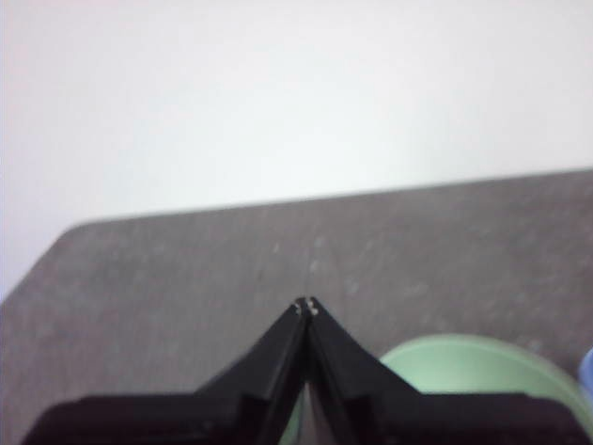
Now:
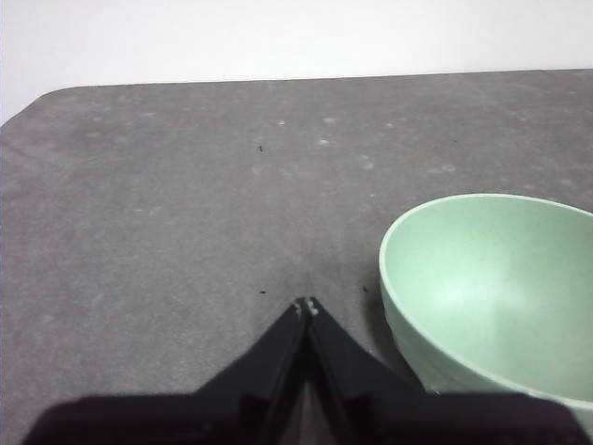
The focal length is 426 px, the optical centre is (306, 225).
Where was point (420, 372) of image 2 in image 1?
out of view
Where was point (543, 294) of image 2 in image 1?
hidden
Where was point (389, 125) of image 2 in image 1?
[370, 245]
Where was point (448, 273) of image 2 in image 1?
hidden
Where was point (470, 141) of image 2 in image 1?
[438, 258]
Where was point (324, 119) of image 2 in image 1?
[314, 242]
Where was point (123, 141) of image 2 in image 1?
[141, 277]
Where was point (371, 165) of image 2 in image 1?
[355, 288]
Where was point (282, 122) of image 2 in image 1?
[277, 248]
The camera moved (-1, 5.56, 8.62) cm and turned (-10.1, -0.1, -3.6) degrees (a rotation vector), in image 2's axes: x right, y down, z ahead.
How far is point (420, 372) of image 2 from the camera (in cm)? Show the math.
Match in image 1: out of view, so can't triangulate
Depth ~ 20.2 cm
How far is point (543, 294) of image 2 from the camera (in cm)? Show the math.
Match in image 1: hidden, so can't triangulate
Depth ~ 27.0 cm
